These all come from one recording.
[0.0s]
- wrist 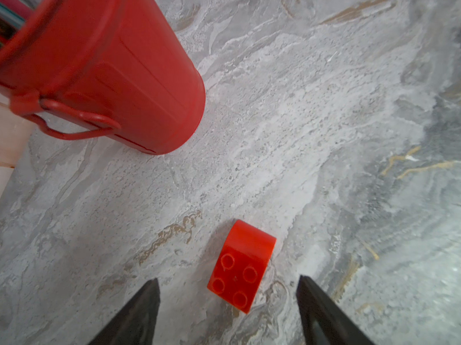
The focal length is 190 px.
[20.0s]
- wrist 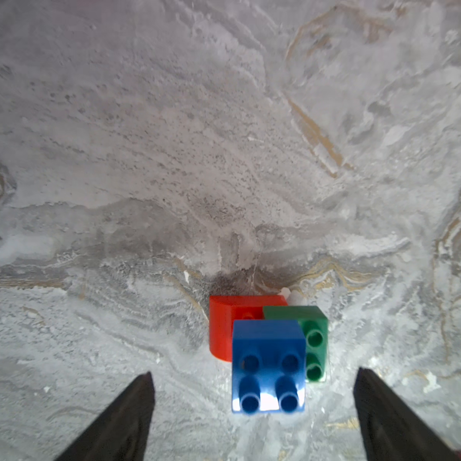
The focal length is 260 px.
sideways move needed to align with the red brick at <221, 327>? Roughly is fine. 2 centimetres to the left
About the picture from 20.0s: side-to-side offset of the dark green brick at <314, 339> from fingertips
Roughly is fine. 3 centimetres to the right
